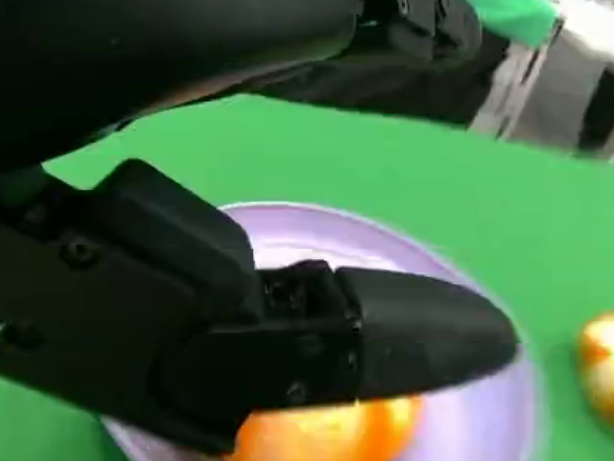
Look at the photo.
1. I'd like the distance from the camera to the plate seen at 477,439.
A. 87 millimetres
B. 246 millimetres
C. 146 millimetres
B.
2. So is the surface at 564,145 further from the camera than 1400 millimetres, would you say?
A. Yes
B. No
A.
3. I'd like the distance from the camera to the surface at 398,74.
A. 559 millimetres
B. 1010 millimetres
B.
